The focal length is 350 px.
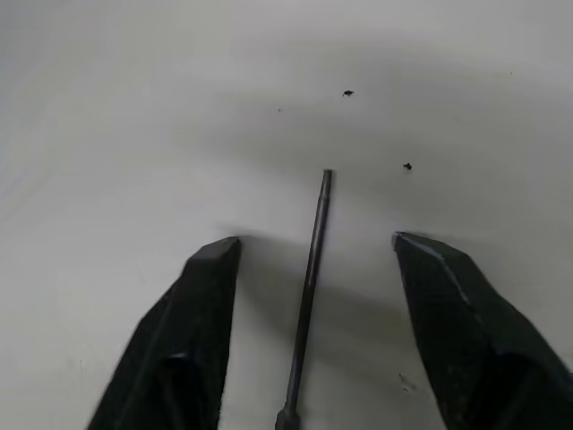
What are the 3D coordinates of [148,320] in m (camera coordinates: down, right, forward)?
(0.020, -0.026, 0.069)

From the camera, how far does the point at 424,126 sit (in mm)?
105

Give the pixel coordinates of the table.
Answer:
(107,134)

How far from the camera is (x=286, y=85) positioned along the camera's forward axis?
0.107m

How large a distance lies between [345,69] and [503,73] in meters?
0.048

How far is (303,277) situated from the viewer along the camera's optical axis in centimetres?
10.3

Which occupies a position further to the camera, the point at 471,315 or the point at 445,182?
the point at 445,182

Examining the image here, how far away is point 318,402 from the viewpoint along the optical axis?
98mm

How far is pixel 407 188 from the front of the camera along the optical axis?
10.4cm

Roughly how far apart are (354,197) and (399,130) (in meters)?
0.024

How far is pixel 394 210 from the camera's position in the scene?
10.4 cm

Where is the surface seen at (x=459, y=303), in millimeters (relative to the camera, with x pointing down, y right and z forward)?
(16, 33, 66)

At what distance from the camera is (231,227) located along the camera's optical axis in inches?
4.12

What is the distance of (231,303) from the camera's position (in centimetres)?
9.6

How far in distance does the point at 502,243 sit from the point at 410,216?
27mm

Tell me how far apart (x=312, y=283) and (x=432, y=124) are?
5.9 cm

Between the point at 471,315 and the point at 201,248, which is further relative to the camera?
the point at 201,248
